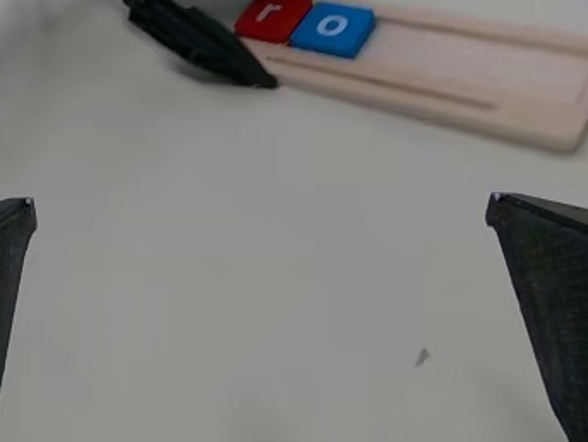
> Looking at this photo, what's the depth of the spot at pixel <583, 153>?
27.8 centimeters
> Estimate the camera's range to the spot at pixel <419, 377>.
23.2 centimeters
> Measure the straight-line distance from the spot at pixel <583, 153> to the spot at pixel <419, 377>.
11.5 centimeters
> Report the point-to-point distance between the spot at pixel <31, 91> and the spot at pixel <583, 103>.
27.2 centimeters
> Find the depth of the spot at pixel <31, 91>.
35.9 centimeters
